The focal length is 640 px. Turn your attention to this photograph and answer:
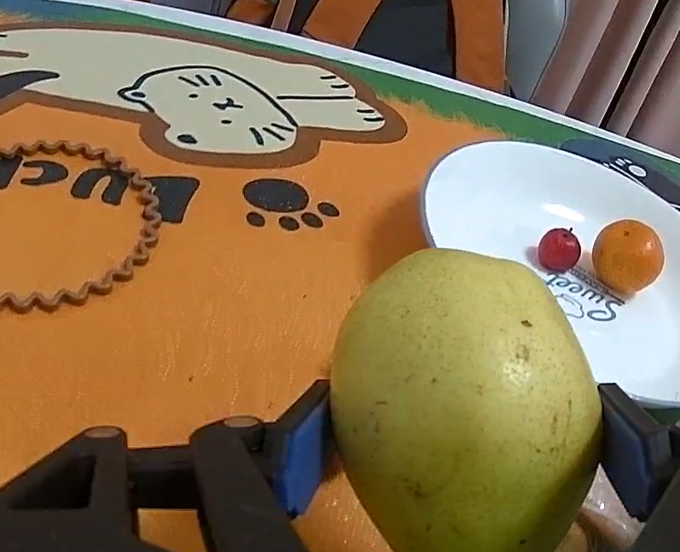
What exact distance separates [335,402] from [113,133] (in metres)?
0.284

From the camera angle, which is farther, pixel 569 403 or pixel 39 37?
pixel 39 37

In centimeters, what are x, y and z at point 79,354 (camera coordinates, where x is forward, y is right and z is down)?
(24.4, -10.8, 3.2)

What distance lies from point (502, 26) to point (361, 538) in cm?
68.4

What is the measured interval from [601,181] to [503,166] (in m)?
0.072

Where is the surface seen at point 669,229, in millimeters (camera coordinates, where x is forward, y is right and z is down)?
(368, 210, -29)

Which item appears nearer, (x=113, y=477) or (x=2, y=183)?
(x=113, y=477)

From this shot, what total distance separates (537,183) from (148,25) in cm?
33.6

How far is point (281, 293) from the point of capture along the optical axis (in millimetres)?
296

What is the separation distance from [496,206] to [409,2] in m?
0.471

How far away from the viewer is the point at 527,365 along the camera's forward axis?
118 millimetres

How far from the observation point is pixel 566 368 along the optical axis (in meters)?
0.120

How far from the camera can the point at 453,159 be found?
34.4 cm

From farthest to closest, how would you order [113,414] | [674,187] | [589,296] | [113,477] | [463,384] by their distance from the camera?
[674,187], [589,296], [113,414], [463,384], [113,477]

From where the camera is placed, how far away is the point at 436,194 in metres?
0.319

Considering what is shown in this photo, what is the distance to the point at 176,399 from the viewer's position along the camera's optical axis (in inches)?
9.49

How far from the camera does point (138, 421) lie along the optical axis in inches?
9.01

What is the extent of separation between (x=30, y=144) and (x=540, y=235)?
304mm

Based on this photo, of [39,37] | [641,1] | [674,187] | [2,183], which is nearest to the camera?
[2,183]

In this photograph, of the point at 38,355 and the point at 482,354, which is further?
the point at 38,355

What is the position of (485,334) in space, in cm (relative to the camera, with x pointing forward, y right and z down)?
(12.1, 2.8, 1.2)

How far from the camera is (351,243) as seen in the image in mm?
337

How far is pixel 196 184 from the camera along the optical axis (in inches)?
13.46
